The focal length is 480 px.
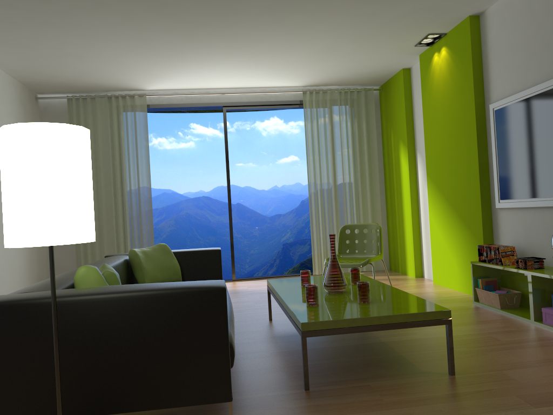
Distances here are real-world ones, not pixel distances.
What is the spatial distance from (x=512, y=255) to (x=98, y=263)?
3223mm

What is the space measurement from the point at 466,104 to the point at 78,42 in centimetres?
374

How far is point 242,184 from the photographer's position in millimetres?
12844

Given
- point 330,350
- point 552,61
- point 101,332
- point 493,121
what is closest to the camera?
point 101,332

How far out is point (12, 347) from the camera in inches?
73.2

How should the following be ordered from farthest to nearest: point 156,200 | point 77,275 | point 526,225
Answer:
point 156,200
point 526,225
point 77,275

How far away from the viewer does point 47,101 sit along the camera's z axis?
6.34 meters

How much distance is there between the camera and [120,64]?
524cm

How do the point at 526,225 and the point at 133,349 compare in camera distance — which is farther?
the point at 526,225

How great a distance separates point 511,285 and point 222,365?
10.2 ft

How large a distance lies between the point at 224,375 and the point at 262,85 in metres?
5.03

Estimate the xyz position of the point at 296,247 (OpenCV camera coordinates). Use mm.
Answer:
(528, 1078, 12835)

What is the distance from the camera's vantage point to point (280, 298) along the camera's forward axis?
3.26 m

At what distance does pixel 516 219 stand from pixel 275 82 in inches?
139

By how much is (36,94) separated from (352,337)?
5218 mm

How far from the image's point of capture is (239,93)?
6517 mm

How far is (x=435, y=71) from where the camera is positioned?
5.16 meters

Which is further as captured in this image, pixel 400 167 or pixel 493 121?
pixel 400 167

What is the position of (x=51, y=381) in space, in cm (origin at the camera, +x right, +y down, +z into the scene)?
(-88, 68, 188)

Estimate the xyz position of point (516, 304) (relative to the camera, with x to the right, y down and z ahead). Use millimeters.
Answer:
(1967, 796, 3933)

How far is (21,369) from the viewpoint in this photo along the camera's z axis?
6.11 ft

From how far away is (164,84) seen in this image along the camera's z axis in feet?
20.1

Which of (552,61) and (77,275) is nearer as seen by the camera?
(77,275)
